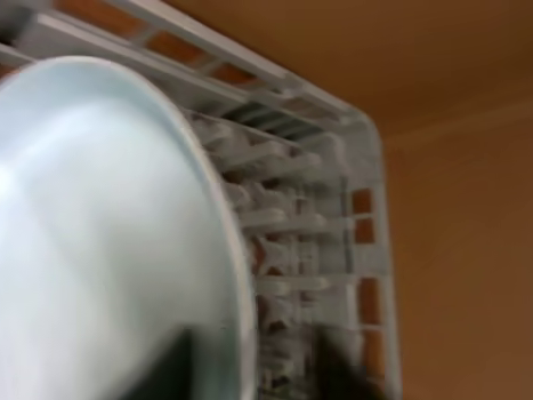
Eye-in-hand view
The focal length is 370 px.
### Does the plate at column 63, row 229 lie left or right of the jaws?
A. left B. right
A

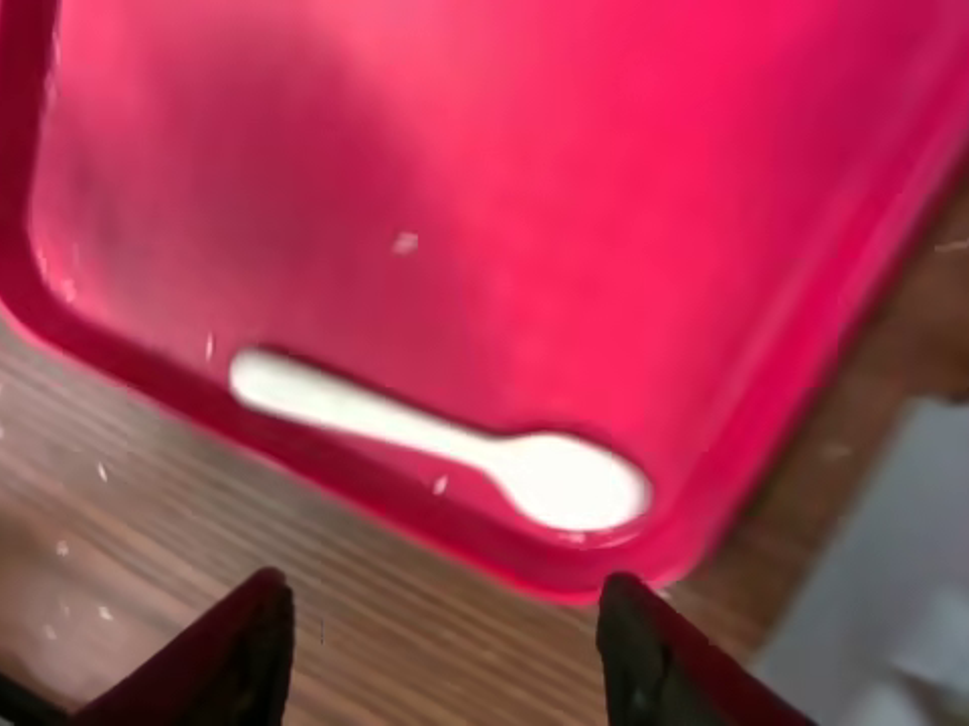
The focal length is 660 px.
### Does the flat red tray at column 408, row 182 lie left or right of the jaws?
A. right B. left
B

